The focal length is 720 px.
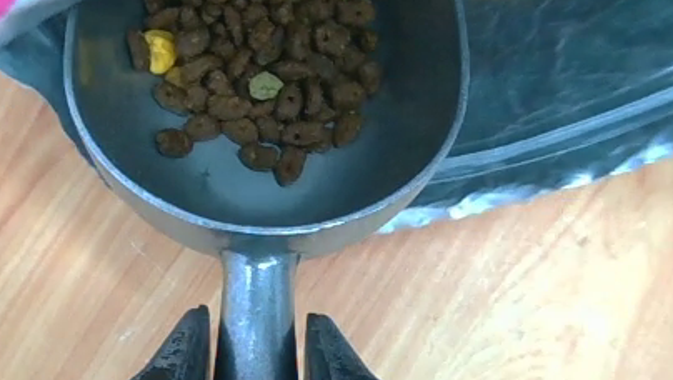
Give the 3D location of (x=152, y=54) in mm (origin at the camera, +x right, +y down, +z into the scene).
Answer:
(-44, -32, 168)

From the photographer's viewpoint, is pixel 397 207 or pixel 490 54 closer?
pixel 397 207

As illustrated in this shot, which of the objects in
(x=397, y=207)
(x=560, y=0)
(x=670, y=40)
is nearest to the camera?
(x=397, y=207)

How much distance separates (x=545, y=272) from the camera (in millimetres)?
251

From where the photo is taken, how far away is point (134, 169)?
14.8 centimetres

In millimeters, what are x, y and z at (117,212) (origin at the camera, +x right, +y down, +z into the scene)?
(-76, 8, 243)

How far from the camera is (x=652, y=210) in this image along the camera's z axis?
258 mm

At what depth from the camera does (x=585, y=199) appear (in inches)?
10.10

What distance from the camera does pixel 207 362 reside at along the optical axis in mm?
117

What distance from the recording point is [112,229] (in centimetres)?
24.2

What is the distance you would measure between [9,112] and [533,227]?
0.612 ft

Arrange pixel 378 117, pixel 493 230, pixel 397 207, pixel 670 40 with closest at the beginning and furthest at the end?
pixel 397 207 → pixel 378 117 → pixel 670 40 → pixel 493 230

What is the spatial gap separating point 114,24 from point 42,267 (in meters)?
0.112

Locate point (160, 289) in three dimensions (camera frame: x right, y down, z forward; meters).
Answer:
(-0.060, 0.034, 0.240)

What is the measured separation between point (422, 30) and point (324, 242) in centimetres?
5.7

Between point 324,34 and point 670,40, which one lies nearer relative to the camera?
point 324,34

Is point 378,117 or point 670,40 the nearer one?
point 378,117

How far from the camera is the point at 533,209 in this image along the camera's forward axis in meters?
0.255

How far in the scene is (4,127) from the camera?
0.245 meters

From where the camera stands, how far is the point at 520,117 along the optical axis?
21.8 cm

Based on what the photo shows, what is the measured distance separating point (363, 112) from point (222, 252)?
5.6 cm

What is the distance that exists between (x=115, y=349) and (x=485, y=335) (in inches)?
4.94

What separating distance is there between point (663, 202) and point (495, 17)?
8.7 cm
